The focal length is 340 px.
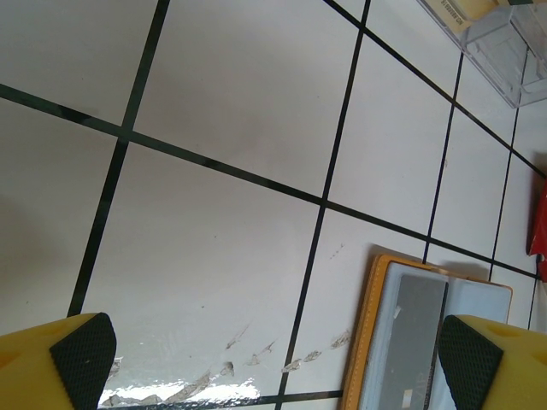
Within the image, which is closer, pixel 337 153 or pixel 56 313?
pixel 56 313

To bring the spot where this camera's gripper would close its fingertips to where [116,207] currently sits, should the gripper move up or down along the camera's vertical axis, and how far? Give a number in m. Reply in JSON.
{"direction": "up", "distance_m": 0.034}

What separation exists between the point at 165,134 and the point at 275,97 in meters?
0.055

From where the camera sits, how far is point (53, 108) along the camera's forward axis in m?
0.109

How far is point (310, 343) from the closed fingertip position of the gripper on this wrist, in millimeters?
91

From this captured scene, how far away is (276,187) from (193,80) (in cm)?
5.8

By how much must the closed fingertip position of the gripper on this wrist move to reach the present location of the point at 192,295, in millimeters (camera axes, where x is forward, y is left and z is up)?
(45, 34, -2)

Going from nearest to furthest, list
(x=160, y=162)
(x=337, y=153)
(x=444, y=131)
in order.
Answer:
(x=160, y=162) < (x=337, y=153) < (x=444, y=131)

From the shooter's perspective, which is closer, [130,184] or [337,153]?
[130,184]

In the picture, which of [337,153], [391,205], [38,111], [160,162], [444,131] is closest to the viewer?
[38,111]

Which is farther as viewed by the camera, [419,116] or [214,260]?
[419,116]

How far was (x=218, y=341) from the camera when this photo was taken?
0.146 m

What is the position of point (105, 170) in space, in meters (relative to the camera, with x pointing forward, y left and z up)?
(0.119, 0.059, 0.013)

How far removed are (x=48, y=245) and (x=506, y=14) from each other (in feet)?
0.932

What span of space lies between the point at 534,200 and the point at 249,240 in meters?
0.318

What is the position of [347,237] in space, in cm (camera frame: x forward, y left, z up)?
(18.6, -4.2, -1.7)

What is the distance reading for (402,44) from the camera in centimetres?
20.5

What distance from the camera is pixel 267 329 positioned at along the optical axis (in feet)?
0.524

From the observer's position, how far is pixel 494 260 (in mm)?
285

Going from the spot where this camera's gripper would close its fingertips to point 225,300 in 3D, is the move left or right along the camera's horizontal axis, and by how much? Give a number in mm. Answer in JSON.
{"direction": "left", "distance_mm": 22}

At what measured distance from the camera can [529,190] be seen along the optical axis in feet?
1.044

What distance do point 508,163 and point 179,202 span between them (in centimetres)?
29.3

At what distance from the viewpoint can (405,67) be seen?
0.207m

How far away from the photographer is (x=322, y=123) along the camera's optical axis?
17.3cm

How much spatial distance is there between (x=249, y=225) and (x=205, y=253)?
0.024m

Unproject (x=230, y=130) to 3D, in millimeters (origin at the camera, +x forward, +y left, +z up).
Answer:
(144, 18, 33)

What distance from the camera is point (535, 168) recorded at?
12.74 inches
